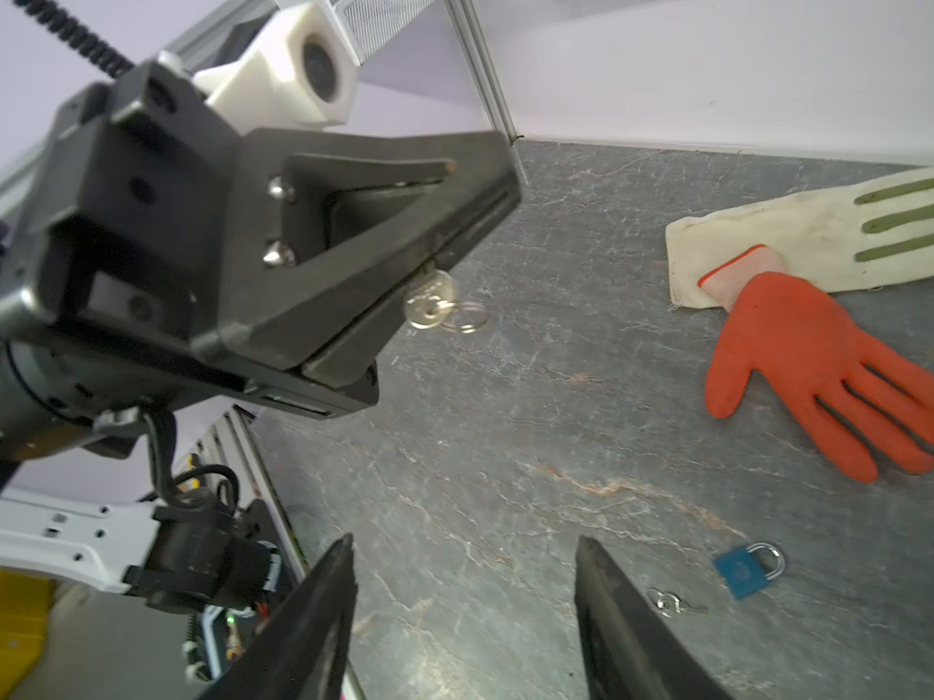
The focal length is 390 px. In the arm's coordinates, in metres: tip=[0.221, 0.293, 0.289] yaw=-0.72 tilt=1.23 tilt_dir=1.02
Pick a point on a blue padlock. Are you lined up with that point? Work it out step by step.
Blue padlock: pixel (743, 574)
Going straight down, the gripper lands at: (628, 657)
Error right in the image ≈ 0.091 m
Error up in the image ≈ 0.039 m
Image right, in the arm's axes = (cos(yaw), sin(yaw)) = (cos(-0.72), sin(-0.72)) = (0.752, -0.659)
Image up, in the arm's axes = (-sin(yaw), cos(yaw)) = (0.659, 0.752)
Move = error right × image right + error up × image up = 0.091 × (0.752, -0.659) + 0.039 × (0.659, 0.752) = (0.094, -0.031) m
Goal = tip + move = (0.221, 0.293) + (0.094, -0.031) = (0.315, 0.262) m
Distance to move = √(0.094² + (-0.031)²) = 0.099 m
Lined up (within 0.02 m)? 0.099 ≥ 0.02, so no
